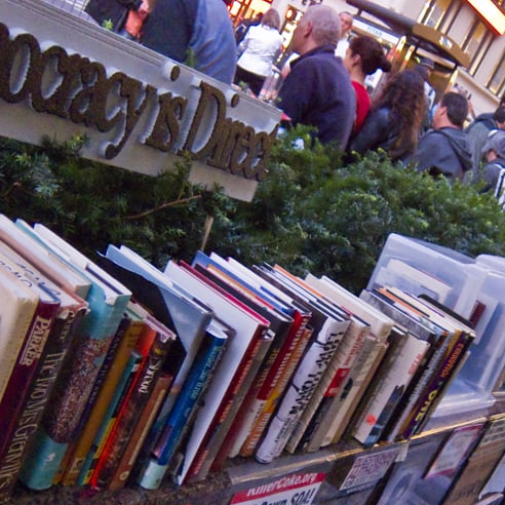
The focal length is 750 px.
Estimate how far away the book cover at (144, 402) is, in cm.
157.3
